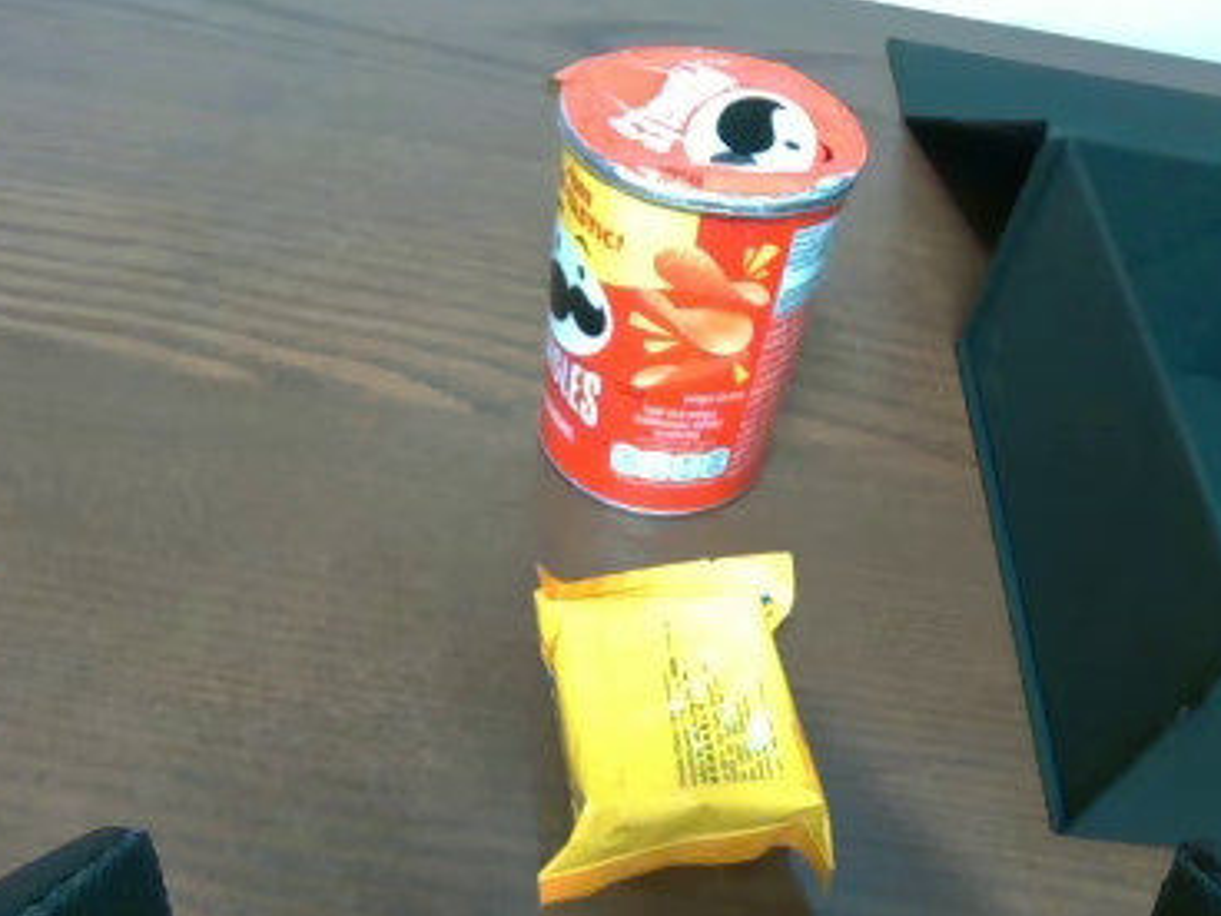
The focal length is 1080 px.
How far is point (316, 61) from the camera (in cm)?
43.9
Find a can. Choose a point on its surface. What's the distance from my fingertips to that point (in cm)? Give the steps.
Where the fingertips would meet: pixel (641, 893), depth ≈ 9.5 cm
Can: pixel (715, 144), depth ≈ 24.0 cm
Forward = object depth - fingertip depth = 24.0 - 9.5 = 14.5 cm
Right of the fingertips ≈ 1.5 cm
Down from the fingertips ≈ -11.6 cm
Total distance = √(forward² + right² + down²) = √(14.5² + 1.5² + (-11.6)²) = 18.6 cm
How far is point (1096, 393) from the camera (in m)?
0.272
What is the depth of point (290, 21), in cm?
45.9
